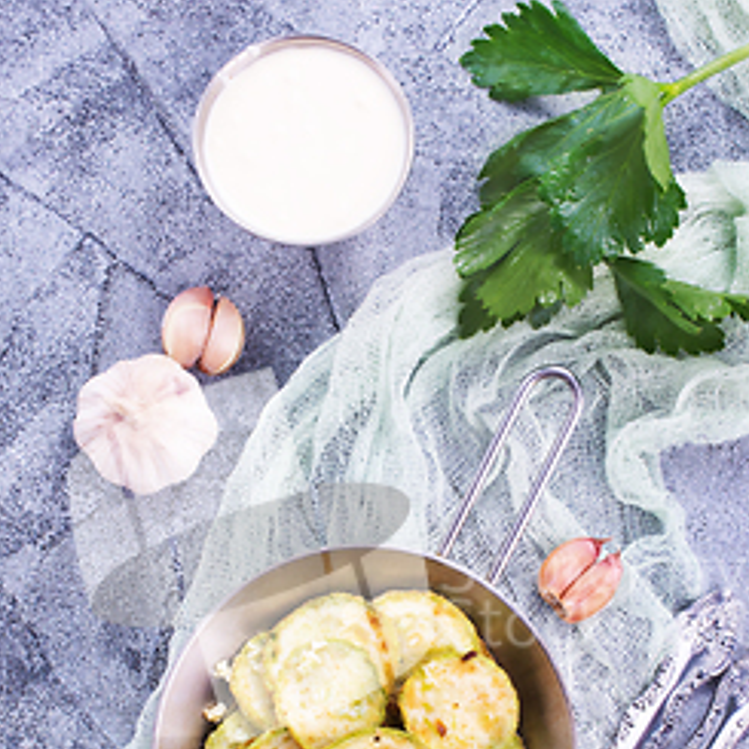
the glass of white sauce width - 7.3 cm.
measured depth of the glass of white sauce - 53.1 cm.
